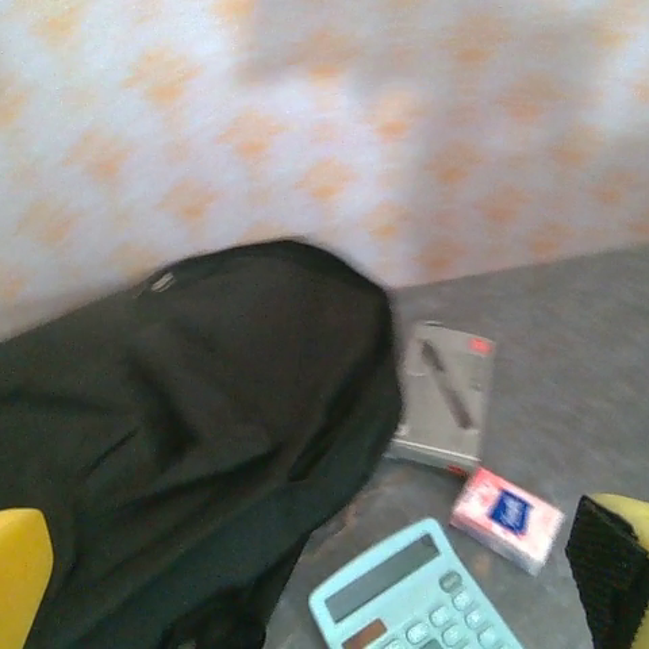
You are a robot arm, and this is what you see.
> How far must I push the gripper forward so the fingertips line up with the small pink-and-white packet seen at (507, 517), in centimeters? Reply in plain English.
The approach-axis offset between the TCP and the small pink-and-white packet seen at (507, 517) is 25.0 centimeters.
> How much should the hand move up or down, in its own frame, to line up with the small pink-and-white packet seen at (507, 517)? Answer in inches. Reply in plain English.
In the tool frame, the vertical correction needed to align with the small pink-and-white packet seen at (507, 517) is 10.0 inches down.
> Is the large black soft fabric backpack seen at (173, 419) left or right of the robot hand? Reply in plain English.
The large black soft fabric backpack seen at (173, 419) is positioned to the gripper's left.
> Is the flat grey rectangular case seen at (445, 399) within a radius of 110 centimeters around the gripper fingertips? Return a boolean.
True
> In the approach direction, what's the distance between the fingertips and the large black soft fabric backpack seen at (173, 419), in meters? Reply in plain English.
The approach depth from the fingertips to the large black soft fabric backpack seen at (173, 419) is about 0.264 meters.
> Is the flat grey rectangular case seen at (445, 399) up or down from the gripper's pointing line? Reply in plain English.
In the gripper frame, pointing straight at the flat grey rectangular case seen at (445, 399) requires the gripper to move down.
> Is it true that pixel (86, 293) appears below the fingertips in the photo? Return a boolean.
False.
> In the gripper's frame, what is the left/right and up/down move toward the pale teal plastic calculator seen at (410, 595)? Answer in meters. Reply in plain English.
To center the pale teal plastic calculator seen at (410, 595) on the tool axis, the gripper moves 0.076 meters right and 0.278 meters down.
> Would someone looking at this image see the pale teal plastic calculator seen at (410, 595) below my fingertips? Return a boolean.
True.
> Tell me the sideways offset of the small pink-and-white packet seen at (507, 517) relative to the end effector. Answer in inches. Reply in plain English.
The arm's lateral step to align the jaws with the small pink-and-white packet seen at (507, 517) is 6.4 inches right.
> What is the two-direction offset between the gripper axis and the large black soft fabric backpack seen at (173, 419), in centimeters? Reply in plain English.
In the gripper's frame, pointing the fingers straight at the large black soft fabric backpack seen at (173, 419) calls for a shift of 10.3 centimeters left and 17.0 centimeters down.
